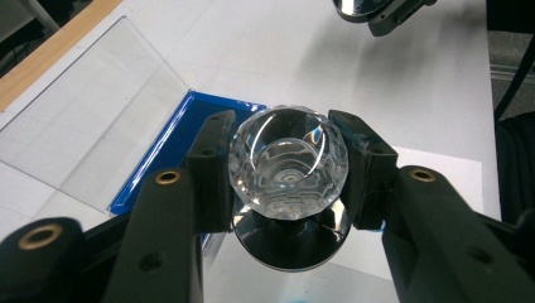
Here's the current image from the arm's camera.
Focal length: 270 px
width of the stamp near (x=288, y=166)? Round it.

Approx. 4 cm

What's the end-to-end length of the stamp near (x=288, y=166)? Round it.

Approx. 6 cm

